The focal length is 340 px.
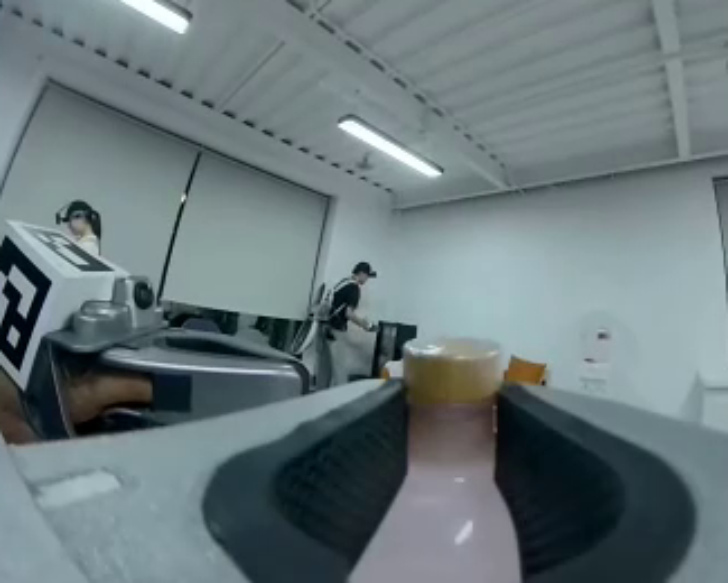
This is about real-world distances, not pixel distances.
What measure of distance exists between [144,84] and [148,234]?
1754 mm

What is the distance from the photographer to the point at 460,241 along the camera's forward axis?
15.751ft

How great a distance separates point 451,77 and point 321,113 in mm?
1626

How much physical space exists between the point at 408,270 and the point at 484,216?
1.569 m

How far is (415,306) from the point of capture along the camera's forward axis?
5319 millimetres

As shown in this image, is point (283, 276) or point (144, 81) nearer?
point (144, 81)

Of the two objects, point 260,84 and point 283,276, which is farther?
point 283,276

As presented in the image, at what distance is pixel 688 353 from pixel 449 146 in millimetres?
3302

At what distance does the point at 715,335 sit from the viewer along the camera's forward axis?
223.3 centimetres

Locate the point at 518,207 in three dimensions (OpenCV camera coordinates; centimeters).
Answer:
(206.0, -109.1, 411.5)

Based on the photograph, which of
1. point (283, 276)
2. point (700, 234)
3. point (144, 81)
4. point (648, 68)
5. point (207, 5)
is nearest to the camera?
point (648, 68)

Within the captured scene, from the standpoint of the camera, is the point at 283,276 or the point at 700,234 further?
the point at 283,276

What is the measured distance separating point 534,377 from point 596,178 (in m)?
2.522

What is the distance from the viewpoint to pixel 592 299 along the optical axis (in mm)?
3266

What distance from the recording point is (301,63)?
2.666 m

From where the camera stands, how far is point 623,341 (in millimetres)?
2957

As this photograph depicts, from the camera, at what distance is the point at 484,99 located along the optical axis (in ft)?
8.735

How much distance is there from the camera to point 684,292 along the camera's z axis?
2.496 meters

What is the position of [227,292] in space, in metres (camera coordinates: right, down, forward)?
(-1.814, 0.051, 4.555)

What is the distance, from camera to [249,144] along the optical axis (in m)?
4.253

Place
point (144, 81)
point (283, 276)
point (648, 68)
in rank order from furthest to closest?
1. point (283, 276)
2. point (144, 81)
3. point (648, 68)

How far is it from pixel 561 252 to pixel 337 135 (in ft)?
10.381

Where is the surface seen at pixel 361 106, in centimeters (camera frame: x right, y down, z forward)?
(-8.3, -188.5, 318.0)
